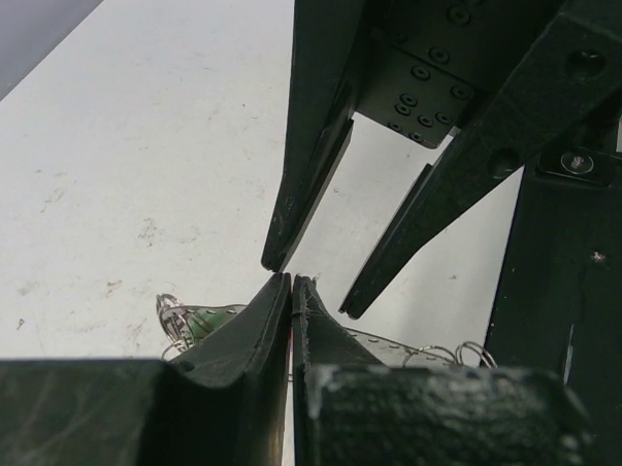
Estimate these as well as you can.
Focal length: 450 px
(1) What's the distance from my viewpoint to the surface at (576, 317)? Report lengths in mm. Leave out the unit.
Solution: 372
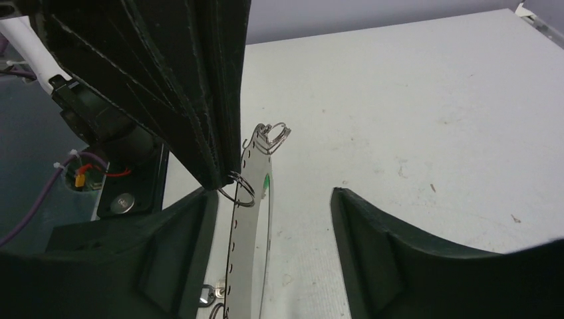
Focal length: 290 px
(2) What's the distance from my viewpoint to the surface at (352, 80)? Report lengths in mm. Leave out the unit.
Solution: 504
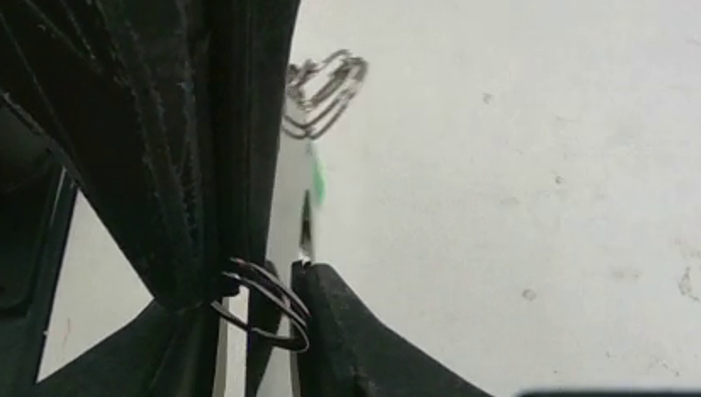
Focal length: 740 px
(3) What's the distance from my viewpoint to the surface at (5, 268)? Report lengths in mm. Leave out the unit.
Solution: 370
